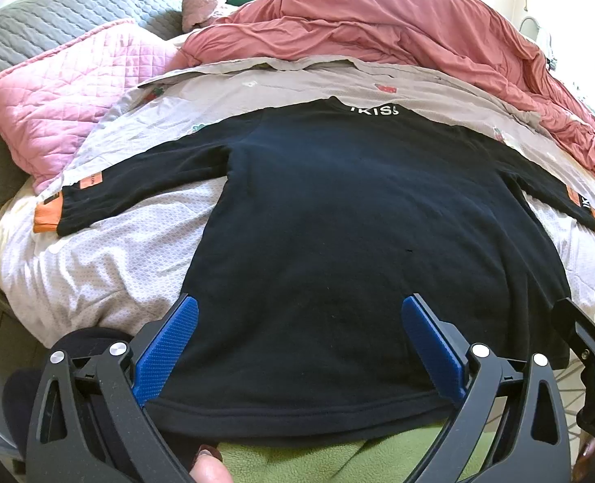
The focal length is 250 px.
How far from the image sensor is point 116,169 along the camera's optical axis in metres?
0.300

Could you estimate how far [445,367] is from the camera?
0.223 ft

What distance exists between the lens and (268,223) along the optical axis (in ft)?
0.717

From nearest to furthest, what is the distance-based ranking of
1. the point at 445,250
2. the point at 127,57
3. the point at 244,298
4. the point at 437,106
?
the point at 244,298
the point at 445,250
the point at 437,106
the point at 127,57

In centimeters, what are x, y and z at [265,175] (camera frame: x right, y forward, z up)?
(-3.4, 25.6, 7.0)

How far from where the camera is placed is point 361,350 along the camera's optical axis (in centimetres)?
15.8

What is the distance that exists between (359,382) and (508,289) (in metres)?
0.170

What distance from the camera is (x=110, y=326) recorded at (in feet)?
0.568

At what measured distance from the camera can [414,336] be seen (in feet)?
0.317

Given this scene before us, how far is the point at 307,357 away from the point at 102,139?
1.783ft

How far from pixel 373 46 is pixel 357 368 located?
0.800m

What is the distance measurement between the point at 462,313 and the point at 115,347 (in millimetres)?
228

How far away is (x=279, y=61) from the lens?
1.813 ft

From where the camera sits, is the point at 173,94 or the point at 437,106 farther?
the point at 173,94

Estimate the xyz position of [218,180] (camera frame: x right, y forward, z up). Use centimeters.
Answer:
(-9.3, 28.1, 7.1)

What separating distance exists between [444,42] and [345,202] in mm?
741

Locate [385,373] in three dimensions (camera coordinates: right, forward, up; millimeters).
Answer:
(60, 149, -92)

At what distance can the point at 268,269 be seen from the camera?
0.635 feet

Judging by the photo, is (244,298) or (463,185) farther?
(463,185)

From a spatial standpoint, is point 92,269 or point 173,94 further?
point 173,94

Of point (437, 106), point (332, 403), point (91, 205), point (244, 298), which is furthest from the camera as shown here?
point (437, 106)

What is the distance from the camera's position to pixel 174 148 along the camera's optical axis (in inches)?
12.84

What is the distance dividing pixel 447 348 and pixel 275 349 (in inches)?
4.61
